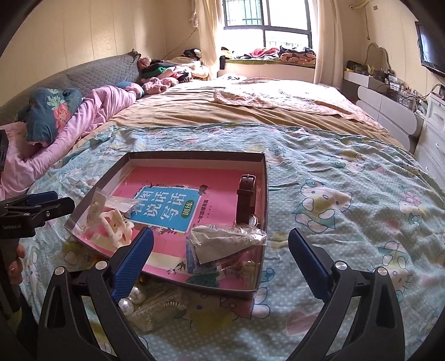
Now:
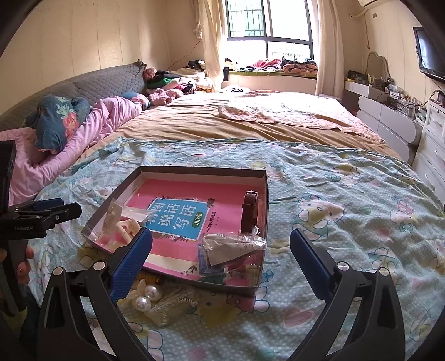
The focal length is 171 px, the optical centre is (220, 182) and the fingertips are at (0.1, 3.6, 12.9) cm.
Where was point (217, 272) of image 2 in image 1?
[208, 270]
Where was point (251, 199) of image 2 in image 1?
[248, 183]
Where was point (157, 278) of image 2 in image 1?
[140, 277]
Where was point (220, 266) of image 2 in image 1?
[212, 265]
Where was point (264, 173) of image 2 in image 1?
[262, 157]
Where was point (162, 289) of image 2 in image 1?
[146, 290]
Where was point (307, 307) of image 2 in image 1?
[313, 310]
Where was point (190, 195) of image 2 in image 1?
[181, 181]
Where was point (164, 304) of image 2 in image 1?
[148, 308]
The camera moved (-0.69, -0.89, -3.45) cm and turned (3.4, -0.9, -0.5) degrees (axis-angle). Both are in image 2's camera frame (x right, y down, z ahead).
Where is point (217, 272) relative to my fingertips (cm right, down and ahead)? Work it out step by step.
Same point in image 1: (208, 270)
Lens distortion: too large to triangulate
Depth ~ 19.4 cm
Right of the camera ~ -0.4 cm
Down from the camera ~ 11.3 cm
Offset = (right, down, depth) - fingertips = (-0.4, 11.3, 19.4) - (0.1, 3.6, 12.9) = (-0.5, 7.7, 6.5) cm
Between the fingers? no
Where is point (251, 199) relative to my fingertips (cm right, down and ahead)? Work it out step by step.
Same point in image 1: (248, 183)
Lens distortion: small
With the camera's turn undone = (248, 183) rotated by (-3.4, 0.9, 0.5) degrees = (251, 193)
Shift in y = 193 - 199 = -6 px, too small to triangulate
Depth ~ 21.8 cm
Right of the camera = (x - centre x) * depth / focal length = (251 - 220) * 21.8 / 171 = 4.0 cm
Down from the camera = (y - centre y) * depth / focal length = (199 - 182) * 21.8 / 171 = 2.2 cm
Offset = (right, down, depth) - fingertips = (4.0, 2.2, 21.8) - (0.1, 3.6, 12.9) = (3.9, -1.4, 8.9) cm
Between the fingers? no
